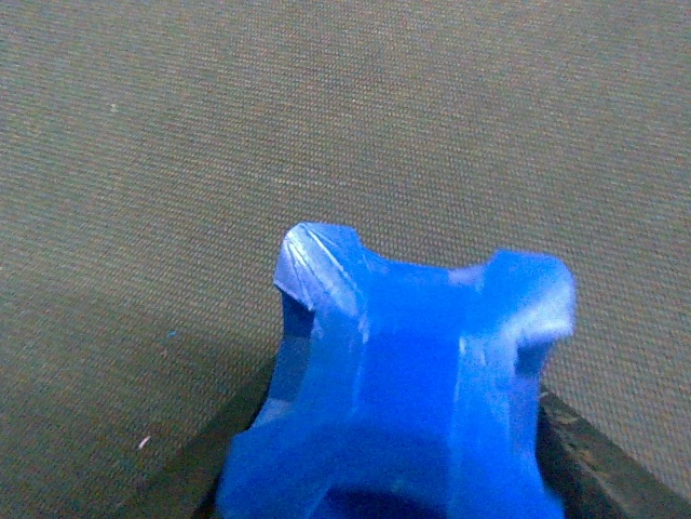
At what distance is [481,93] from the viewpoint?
17.2 cm

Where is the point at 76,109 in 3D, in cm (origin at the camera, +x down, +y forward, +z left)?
(-6.8, 18.3, 11.9)

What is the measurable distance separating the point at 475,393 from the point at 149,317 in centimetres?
12.7

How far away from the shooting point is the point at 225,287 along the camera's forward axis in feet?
0.51

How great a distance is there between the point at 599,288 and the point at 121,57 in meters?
0.22

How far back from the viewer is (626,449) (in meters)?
0.13

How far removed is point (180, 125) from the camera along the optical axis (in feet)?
0.58

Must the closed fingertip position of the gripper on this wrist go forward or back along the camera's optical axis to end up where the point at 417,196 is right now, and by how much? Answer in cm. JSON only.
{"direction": "forward", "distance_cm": 5.8}

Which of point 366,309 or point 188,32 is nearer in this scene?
point 366,309

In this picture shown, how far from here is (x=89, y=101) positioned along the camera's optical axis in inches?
7.25

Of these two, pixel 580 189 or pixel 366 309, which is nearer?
pixel 366 309

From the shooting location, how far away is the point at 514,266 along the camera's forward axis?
0.08 meters

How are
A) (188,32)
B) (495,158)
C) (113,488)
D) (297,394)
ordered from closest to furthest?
(297,394) → (113,488) → (495,158) → (188,32)

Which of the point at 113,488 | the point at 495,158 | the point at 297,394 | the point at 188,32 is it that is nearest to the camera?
the point at 297,394

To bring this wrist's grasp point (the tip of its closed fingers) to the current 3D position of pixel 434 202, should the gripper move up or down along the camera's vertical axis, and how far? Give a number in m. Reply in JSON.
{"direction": "up", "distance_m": 0.047}

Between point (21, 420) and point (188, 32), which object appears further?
point (188, 32)

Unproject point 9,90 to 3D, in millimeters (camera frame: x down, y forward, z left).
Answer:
(-79, 189, 152)

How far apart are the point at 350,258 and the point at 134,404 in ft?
0.36

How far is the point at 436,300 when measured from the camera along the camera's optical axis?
0.07 meters

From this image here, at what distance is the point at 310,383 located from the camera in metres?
0.07

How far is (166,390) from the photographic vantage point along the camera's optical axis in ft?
0.47

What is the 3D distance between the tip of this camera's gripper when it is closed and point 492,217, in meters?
0.08

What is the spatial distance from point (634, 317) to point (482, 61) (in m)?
0.12

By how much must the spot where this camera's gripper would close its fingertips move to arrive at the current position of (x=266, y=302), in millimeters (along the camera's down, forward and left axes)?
(-11, 50, 40)

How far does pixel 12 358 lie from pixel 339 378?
0.15 metres

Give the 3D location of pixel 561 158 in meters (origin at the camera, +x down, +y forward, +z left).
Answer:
(-0.041, 0.161, -0.078)
